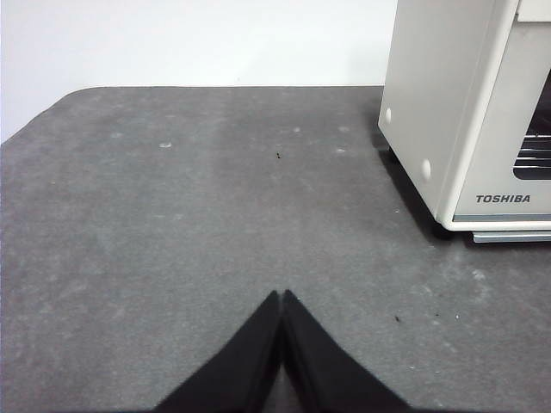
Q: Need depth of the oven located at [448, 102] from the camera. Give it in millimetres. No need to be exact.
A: Close to 291 millimeters.
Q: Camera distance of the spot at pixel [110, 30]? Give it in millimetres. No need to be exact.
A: 648 millimeters, roughly.
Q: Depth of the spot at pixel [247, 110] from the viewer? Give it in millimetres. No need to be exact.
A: Close to 609 millimeters.
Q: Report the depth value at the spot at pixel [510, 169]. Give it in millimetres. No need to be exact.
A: 281 millimeters or so.
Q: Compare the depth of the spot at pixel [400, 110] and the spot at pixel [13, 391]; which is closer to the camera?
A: The spot at pixel [13, 391] sits closer.
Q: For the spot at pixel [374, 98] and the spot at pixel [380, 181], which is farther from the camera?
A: Looks like the spot at pixel [374, 98].
